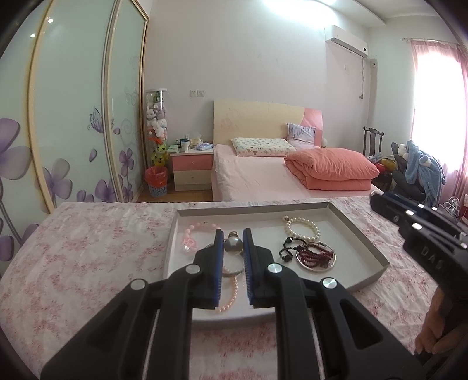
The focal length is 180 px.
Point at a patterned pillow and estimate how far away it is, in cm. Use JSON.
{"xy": [244, 145], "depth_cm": 180.8}
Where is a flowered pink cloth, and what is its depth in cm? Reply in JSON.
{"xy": [87, 251], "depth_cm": 23.0}
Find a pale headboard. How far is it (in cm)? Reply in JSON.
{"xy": [234, 117], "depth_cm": 201.8}
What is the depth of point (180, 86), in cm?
181.5
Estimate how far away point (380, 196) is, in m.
0.125
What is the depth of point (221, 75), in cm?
183.0
